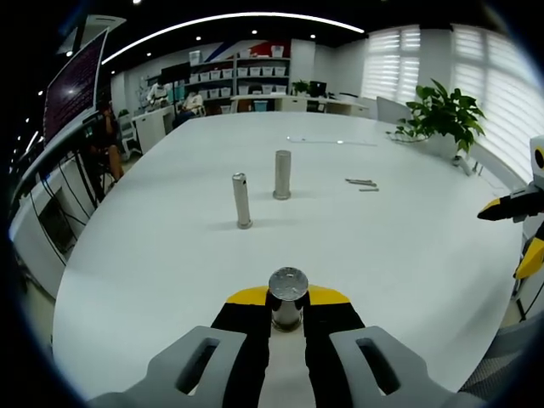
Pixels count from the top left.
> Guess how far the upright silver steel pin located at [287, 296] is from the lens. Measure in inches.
Roughly 3.2 inches from the viewpoint.
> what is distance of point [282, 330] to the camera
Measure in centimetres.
Close to 11.6 centimetres.
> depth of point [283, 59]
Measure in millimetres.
3721 millimetres or so.
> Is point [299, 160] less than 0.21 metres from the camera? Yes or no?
No
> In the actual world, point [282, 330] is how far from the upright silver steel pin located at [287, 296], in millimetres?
About 61 millimetres, straight-line.
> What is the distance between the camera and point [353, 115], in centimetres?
Its depth is about 265.3 centimetres.
